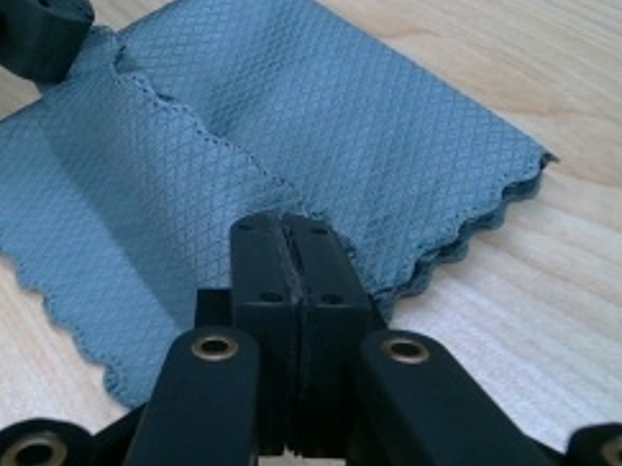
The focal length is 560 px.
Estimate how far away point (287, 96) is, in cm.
15.7
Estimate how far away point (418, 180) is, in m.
0.126
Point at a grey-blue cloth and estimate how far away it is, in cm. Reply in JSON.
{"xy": [239, 108], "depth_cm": 15.9}
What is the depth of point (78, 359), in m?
0.128
